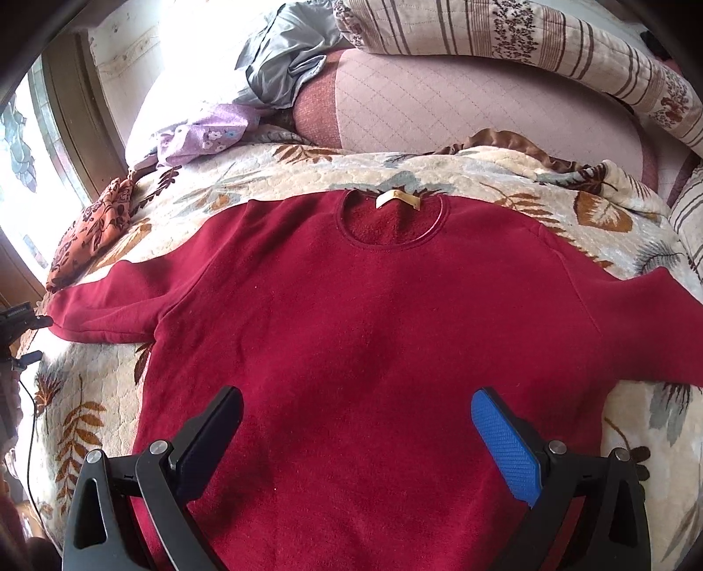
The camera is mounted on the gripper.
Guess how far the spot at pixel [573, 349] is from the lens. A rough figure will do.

13 centimetres.

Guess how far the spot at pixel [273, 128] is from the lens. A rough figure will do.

41 centimetres.

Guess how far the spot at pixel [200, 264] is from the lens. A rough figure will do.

23 centimetres.

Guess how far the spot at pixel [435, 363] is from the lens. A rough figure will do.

16 centimetres.

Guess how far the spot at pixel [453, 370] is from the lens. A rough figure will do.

15 centimetres.

